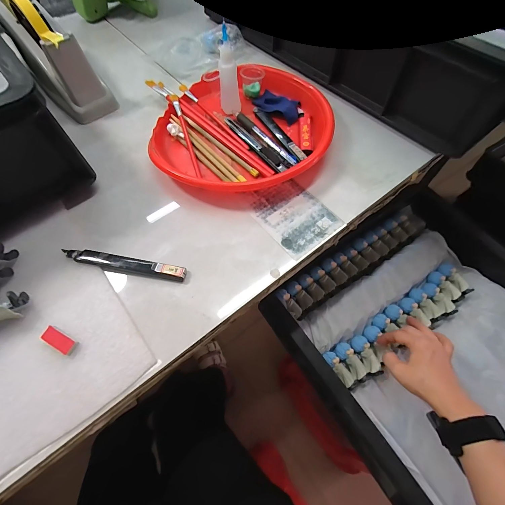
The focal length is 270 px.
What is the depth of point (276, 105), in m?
0.40
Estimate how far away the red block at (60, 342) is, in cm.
25.1
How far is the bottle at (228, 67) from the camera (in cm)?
37.0
